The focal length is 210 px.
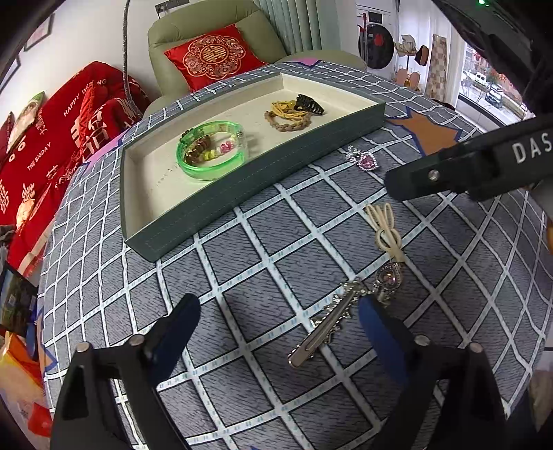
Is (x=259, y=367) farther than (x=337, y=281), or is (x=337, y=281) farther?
(x=337, y=281)

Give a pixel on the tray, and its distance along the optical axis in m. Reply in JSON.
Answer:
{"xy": [242, 197], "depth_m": 0.166}

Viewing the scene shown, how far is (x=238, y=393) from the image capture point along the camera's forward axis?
0.316 ft

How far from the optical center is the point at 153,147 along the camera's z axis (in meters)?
0.257

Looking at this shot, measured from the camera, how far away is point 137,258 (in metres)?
0.158

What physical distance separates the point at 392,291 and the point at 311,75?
0.450 metres

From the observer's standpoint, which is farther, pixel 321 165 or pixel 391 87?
pixel 391 87

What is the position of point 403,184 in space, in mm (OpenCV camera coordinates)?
(66, -28, 98)

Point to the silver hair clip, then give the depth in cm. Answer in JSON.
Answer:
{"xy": [328, 324], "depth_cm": 11.1}

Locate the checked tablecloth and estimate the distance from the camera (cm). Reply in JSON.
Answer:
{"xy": [256, 242], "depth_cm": 14.9}

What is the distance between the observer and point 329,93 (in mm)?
244

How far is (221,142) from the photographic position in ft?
0.733

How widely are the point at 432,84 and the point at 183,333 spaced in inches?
96.43

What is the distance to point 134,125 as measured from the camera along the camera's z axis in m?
0.389

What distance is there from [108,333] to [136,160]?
24.0cm

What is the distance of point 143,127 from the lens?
1.141 ft

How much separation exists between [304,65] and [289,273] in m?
0.557

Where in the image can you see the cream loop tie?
(385, 228)

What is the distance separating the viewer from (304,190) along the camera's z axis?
168 millimetres

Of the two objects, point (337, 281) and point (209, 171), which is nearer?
point (337, 281)

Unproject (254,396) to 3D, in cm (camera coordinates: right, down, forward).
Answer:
(-1.3, 8.9, 9.4)
